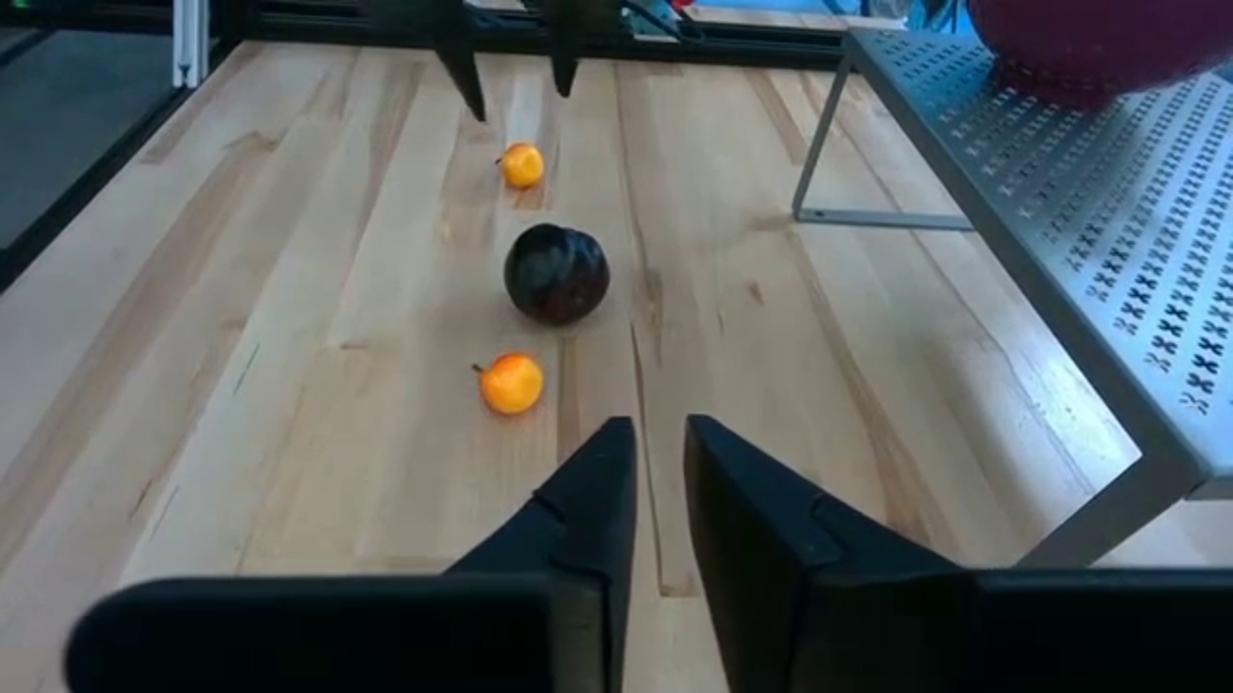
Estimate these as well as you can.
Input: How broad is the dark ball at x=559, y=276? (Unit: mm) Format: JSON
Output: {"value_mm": 58}
